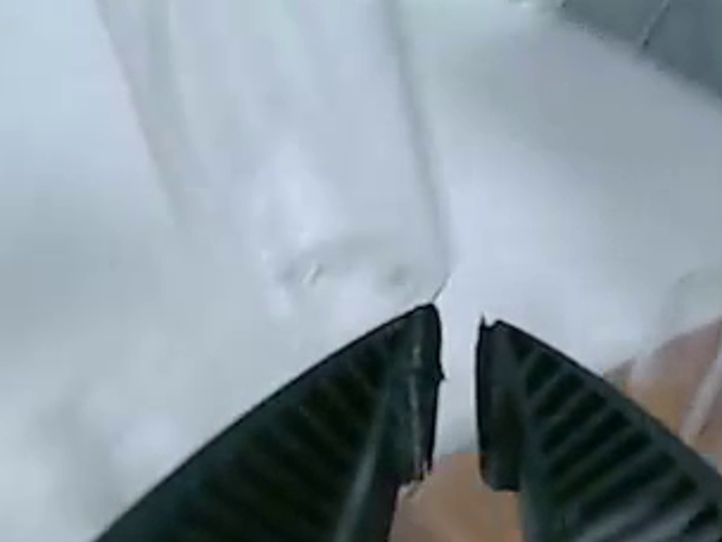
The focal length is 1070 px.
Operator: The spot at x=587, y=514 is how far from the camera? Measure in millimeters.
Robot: about 102 mm
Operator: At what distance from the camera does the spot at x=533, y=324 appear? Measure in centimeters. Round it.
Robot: about 39 cm
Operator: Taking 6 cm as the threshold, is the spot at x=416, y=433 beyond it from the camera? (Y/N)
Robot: Y
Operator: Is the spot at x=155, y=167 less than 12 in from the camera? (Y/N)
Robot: N
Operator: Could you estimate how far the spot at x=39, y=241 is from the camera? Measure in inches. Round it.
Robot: about 15 in
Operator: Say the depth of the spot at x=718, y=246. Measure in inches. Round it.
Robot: about 18 in
